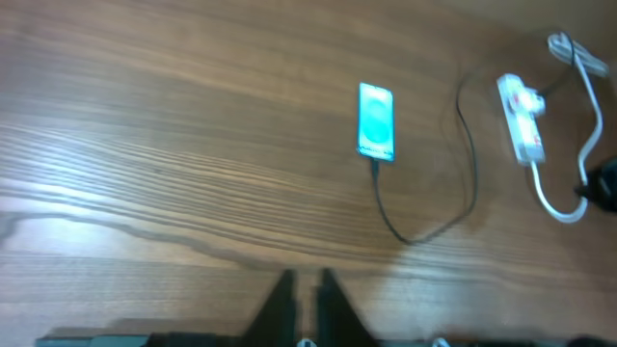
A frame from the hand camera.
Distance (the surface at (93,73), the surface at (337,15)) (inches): 17.5
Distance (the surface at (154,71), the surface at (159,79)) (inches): 0.6
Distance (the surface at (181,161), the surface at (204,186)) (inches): 1.9
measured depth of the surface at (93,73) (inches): 17.2
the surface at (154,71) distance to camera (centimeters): 46.6
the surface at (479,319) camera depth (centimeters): 50.0
